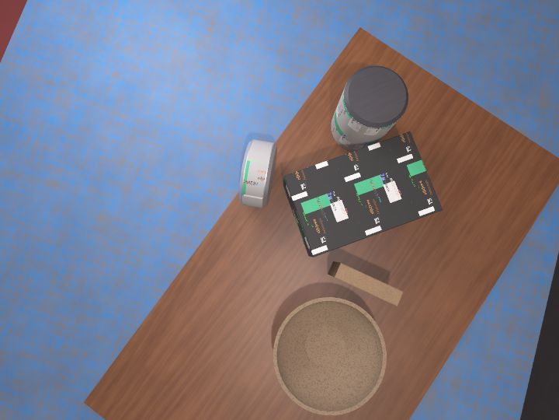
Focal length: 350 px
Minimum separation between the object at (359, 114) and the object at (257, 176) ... 3 inches
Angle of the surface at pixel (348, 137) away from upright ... 0 degrees
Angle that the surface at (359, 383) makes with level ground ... 52 degrees
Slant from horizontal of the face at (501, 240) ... 0 degrees
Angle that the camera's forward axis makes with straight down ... 7 degrees
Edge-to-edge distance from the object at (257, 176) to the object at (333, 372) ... 5 inches
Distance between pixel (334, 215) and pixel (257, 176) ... 4 inches
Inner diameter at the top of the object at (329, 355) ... 5 inches
